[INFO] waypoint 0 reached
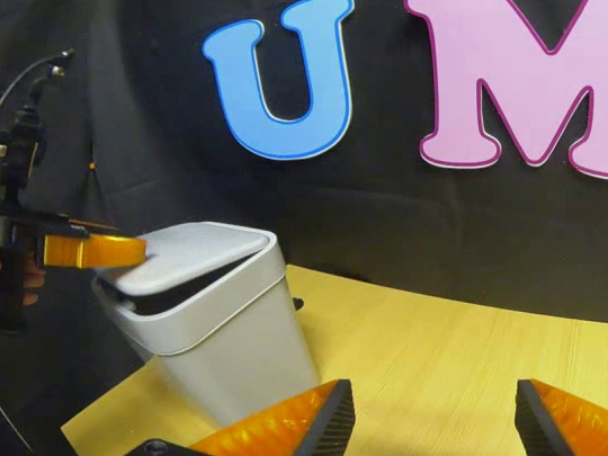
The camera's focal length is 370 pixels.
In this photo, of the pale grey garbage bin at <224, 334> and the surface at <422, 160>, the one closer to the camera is the pale grey garbage bin at <224, 334>.
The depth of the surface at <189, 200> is 954mm.
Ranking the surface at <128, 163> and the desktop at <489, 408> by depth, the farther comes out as the surface at <128, 163>.
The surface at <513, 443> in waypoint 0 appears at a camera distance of 317mm.
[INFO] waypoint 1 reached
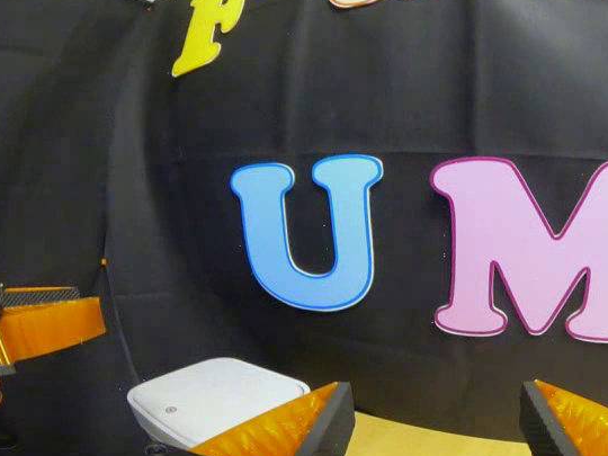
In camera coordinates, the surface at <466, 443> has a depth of 548mm.
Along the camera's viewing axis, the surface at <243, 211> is 745mm out.
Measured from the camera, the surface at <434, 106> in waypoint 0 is 433mm away.
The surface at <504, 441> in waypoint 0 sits 325mm from the camera.
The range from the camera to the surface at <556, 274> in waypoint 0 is 448mm.
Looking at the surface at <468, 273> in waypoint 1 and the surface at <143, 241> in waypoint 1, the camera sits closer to the surface at <468, 273> in waypoint 1.
